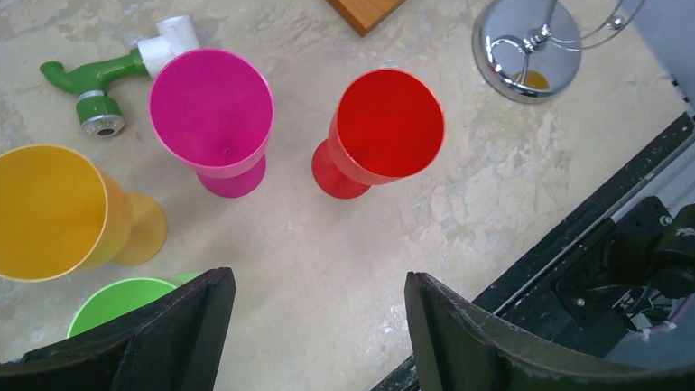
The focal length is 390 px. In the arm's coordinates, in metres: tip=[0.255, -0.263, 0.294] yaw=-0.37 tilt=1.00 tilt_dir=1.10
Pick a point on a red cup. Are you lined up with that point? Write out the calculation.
Red cup: pixel (382, 145)
Where the gripper would land if it went straight down: (288, 274)
Offset right in the image: about 0.082 m
Offset up in the image: about 0.122 m
Image right, in the arm's axes = (cos(yaw), sin(yaw)) = (cos(-0.37), sin(-0.37)) = (0.932, -0.362)
Image up, in the arm's axes = (-sin(yaw), cos(yaw)) = (0.362, 0.932)
Move = offset right * image right + offset up * image up = 0.082 * (0.932, -0.362) + 0.122 * (0.362, 0.932) = (0.121, 0.084) m
Goal = tip + move = (0.255, -0.263) + (0.121, 0.084) = (0.376, -0.179) m
Distance to move = sqrt(0.121^2 + 0.084^2) = 0.147 m
Lined up (within 0.02 m)? 0.147 >= 0.02, so no
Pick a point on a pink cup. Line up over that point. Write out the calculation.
Pink cup: pixel (212, 107)
Where the gripper would land if it went straight down: (288, 274)
Offset right in the image: about -0.070 m
Offset up in the image: about 0.139 m
Image right, in the arm's axes = (cos(yaw), sin(yaw)) = (cos(-0.37), sin(-0.37)) = (0.932, -0.362)
Image up, in the arm's axes = (-sin(yaw), cos(yaw)) = (0.362, 0.932)
Move = offset right * image right + offset up * image up = -0.070 * (0.932, -0.362) + 0.139 * (0.362, 0.932) = (-0.015, 0.155) m
Goal = tip + move = (0.255, -0.263) + (-0.015, 0.155) = (0.240, -0.108) m
Distance to move = sqrt((-0.015)^2 + 0.155^2) = 0.156 m
Lined up already (within 0.02 m)? 0.156 >= 0.02, so no
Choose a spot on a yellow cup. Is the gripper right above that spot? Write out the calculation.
Yellow cup: pixel (52, 220)
Where the gripper would land if it went straight down: (288, 274)
Offset right in the image: about -0.189 m
Offset up in the image: about 0.042 m
Image right, in the arm's axes = (cos(yaw), sin(yaw)) = (cos(-0.37), sin(-0.37)) = (0.932, -0.362)
Image up, in the arm's axes = (-sin(yaw), cos(yaw)) = (0.362, 0.932)
Move = offset right * image right + offset up * image up = -0.189 * (0.932, -0.362) + 0.042 * (0.362, 0.932) = (-0.161, 0.108) m
Goal = tip + move = (0.255, -0.263) + (-0.161, 0.108) = (0.094, -0.155) m
Distance to move = sqrt((-0.161)^2 + 0.108^2) = 0.194 m
Lined up (within 0.02 m)? 0.194 >= 0.02, so no
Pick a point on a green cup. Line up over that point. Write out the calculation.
Green cup: pixel (126, 294)
Where the gripper would land if it went straight down: (288, 274)
Offset right in the image: about -0.113 m
Offset up in the image: about -0.013 m
Image right, in the arm's axes = (cos(yaw), sin(yaw)) = (cos(-0.37), sin(-0.37)) = (0.932, -0.362)
Image up, in the arm's axes = (-sin(yaw), cos(yaw)) = (0.362, 0.932)
Move = offset right * image right + offset up * image up = -0.113 * (0.932, -0.362) + (-0.013) * (0.362, 0.932) = (-0.110, 0.029) m
Goal = tip + move = (0.255, -0.263) + (-0.110, 0.029) = (0.145, -0.234) m
Distance to move = sqrt((-0.110)^2 + 0.029^2) = 0.114 m
Lined up already (within 0.02 m)? 0.114 >= 0.02, so no
